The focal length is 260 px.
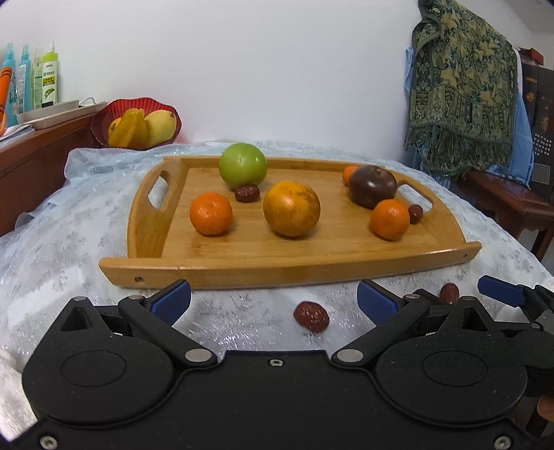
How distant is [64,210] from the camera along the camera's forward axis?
0.899ft

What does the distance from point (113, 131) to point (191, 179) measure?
12.18 inches

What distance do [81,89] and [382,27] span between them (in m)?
0.944

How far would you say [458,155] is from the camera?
2.261 feet

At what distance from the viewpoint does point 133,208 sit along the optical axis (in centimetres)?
21.2

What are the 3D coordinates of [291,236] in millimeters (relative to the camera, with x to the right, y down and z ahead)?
(16, 18, 253)

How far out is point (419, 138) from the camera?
674 mm

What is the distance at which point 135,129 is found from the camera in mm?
441

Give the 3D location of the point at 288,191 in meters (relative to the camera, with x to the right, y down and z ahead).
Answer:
(0.011, -0.024, 0.229)

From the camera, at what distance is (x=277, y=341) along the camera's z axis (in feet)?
0.535

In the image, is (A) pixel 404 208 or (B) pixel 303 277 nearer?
(B) pixel 303 277

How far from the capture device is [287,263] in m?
0.189

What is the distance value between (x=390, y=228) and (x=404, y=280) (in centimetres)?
5.5

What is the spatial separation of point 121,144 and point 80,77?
384mm

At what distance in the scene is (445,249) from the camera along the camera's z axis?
0.727 feet

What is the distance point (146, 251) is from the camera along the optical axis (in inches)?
7.53

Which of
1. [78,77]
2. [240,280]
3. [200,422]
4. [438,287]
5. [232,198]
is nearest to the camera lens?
[200,422]

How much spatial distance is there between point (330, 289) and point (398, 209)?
0.368 feet

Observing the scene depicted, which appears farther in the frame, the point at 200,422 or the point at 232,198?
the point at 232,198

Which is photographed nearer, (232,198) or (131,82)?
(232,198)

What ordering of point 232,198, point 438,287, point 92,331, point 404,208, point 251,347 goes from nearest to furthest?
point 92,331 → point 251,347 → point 438,287 → point 404,208 → point 232,198

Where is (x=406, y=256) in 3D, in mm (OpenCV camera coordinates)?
(118, 34, 210)

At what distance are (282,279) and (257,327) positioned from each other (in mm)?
43
